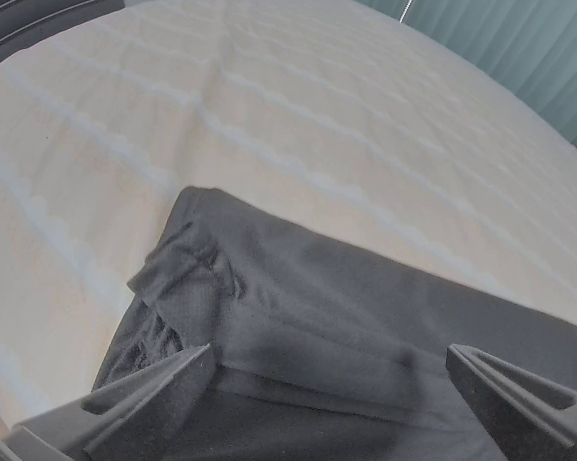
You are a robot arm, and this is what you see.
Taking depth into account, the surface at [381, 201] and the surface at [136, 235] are 7 inches apart.
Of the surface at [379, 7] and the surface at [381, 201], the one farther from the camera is the surface at [379, 7].
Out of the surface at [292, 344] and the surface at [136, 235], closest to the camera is the surface at [292, 344].
